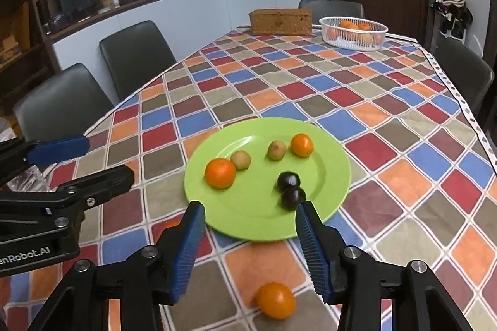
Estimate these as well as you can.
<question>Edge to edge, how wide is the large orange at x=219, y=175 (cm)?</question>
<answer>~3.9 cm</answer>
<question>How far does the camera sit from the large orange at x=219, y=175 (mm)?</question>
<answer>~290 mm</answer>
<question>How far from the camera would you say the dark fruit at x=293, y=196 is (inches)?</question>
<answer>~10.2 in</answer>
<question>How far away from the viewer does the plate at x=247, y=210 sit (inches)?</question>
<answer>~10.9 in</answer>
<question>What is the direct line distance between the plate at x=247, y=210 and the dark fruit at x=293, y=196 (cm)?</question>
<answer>~5.7 cm</answer>
